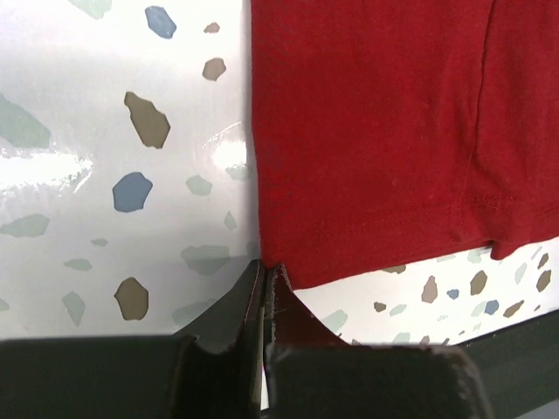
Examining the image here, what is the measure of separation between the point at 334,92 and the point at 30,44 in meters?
0.097

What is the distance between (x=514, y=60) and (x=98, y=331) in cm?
21.7

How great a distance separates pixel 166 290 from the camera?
0.140m

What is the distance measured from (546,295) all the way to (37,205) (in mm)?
322

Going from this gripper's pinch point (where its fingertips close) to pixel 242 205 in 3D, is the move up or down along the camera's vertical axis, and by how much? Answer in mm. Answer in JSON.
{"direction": "up", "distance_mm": 27}

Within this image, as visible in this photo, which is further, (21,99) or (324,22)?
(324,22)

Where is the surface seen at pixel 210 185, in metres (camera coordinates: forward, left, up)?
(0.130, 0.028, 0.010)

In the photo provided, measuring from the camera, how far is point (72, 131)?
0.107 metres

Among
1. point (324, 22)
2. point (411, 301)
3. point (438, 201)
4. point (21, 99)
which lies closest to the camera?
point (21, 99)

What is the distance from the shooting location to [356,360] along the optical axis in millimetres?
32

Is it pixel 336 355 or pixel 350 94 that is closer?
pixel 336 355

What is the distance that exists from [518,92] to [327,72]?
0.343ft

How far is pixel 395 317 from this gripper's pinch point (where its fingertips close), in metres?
0.097

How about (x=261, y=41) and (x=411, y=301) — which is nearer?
(x=261, y=41)

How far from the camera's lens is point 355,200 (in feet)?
0.492

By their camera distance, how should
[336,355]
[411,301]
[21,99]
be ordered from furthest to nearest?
[411,301] → [21,99] → [336,355]

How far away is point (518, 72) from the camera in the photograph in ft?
0.521

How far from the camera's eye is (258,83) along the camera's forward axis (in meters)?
0.120

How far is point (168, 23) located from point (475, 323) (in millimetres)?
253

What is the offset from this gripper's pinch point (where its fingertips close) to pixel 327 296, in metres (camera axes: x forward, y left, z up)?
(0.026, -0.030, -0.018)

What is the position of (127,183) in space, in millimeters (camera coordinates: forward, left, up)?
(119, 55, 10)

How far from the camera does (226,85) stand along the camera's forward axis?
0.118 m

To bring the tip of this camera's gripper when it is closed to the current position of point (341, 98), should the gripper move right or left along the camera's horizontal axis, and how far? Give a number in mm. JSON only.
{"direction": "right", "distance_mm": 30}

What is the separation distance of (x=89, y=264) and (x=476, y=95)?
18.0cm

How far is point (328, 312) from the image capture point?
17.9 cm

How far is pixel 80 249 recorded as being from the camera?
0.399ft

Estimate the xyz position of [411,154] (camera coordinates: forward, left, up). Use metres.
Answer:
(0.152, -0.057, 0.026)
